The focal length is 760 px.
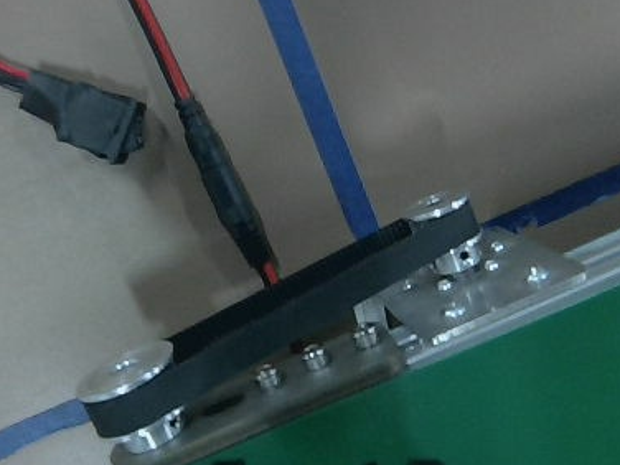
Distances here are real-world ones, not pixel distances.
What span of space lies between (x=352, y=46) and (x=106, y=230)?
0.334 ft

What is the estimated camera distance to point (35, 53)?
0.781 ft

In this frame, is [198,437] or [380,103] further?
[380,103]

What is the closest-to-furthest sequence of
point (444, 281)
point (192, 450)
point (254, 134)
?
1. point (192, 450)
2. point (444, 281)
3. point (254, 134)

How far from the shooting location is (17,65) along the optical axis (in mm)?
238

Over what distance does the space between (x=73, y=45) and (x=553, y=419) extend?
18.2cm

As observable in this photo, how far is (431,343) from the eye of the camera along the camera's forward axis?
20.6 cm

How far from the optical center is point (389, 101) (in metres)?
0.260

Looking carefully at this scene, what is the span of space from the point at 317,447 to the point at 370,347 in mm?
30

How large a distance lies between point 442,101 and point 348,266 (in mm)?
79

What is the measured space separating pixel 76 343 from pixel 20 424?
0.116 feet

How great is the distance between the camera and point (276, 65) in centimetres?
25.1

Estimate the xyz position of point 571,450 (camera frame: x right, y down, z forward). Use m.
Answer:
(0.072, 0.061, 0.216)

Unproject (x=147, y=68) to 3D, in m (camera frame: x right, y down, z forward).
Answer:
(-0.053, -0.053, 0.245)

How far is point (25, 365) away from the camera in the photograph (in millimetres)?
256

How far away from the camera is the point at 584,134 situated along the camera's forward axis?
274 millimetres

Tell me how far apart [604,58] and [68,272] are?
7.77 inches

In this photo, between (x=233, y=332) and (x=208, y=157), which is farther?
(x=208, y=157)

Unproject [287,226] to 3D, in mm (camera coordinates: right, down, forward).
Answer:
(-8, -2, 262)

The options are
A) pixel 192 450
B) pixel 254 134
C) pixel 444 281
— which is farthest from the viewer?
pixel 254 134

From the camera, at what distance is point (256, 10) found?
24.7 cm

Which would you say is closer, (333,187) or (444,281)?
(444,281)

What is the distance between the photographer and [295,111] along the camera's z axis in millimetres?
255
